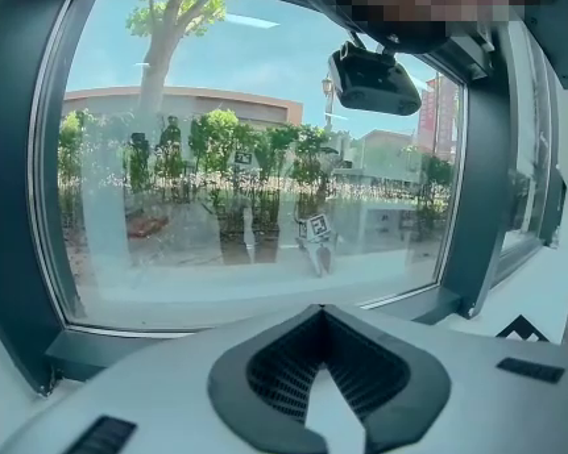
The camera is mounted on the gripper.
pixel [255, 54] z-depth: 0.25 metres
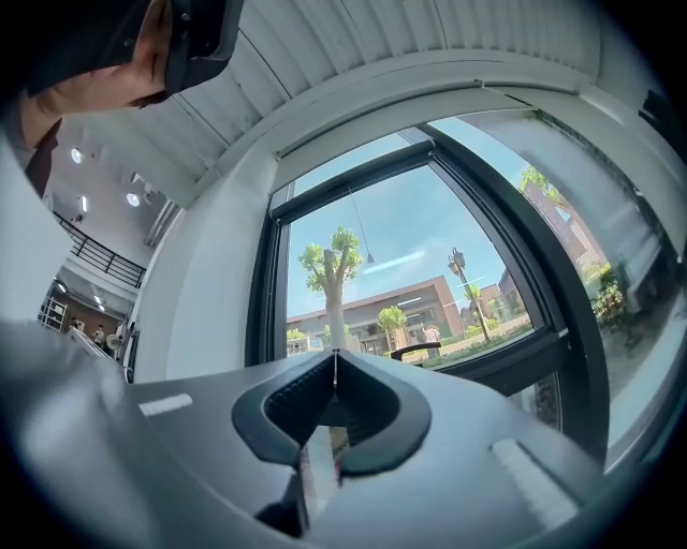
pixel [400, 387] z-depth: 0.06 metres
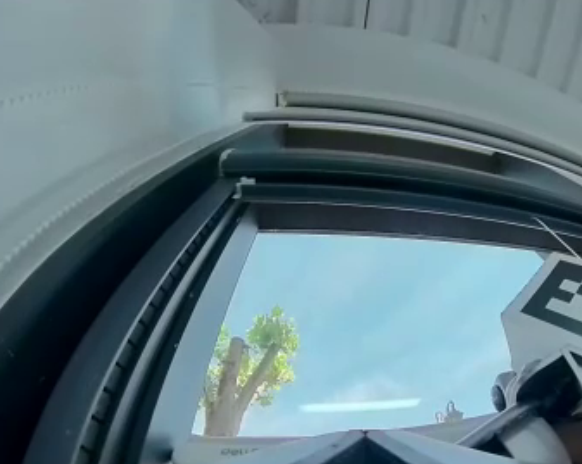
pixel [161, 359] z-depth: 0.15 metres
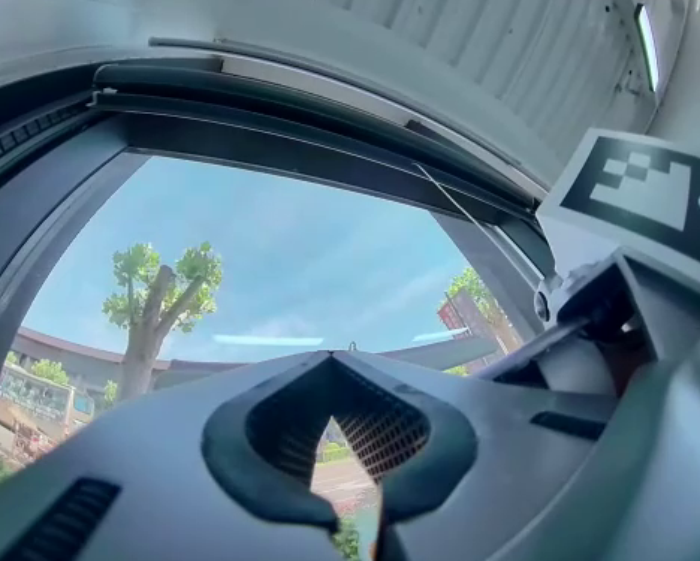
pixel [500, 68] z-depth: 0.94 metres
